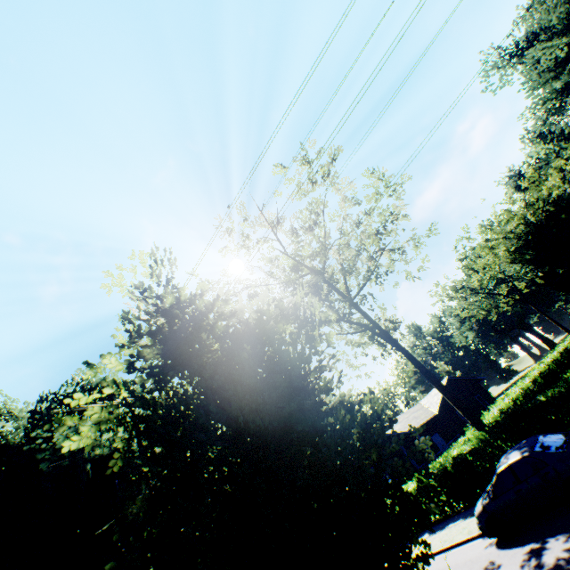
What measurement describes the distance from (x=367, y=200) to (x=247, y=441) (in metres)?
23.0

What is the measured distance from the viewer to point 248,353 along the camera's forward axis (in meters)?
3.01

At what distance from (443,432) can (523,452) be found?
23758 millimetres

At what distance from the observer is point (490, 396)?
34.0 meters

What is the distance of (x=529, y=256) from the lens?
4228 cm

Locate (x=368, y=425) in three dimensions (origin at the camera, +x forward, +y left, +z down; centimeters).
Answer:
(274, -80, 135)

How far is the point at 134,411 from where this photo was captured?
14.6 metres

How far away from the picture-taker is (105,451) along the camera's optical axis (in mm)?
20484

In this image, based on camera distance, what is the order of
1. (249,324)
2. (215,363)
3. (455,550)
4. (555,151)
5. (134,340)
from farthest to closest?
(555,151)
(455,550)
(249,324)
(134,340)
(215,363)

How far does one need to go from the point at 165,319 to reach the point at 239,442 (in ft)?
6.82

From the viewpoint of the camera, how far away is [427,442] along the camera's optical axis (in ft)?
8.52

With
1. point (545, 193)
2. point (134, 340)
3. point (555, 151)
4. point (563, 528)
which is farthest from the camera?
point (555, 151)

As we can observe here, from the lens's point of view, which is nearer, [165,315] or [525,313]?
[165,315]

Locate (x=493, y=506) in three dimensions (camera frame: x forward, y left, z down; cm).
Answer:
(954, -699, 741)

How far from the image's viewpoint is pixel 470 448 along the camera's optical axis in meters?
14.5

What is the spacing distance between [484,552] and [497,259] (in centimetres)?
4535

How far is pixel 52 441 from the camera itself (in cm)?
2103

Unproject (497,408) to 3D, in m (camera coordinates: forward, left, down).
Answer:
(20.88, -15.56, 9.03)

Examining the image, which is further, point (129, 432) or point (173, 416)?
point (129, 432)

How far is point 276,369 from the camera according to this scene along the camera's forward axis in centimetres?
431

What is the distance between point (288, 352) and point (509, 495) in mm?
11415

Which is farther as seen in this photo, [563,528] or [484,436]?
[484,436]

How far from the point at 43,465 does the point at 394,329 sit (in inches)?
1052
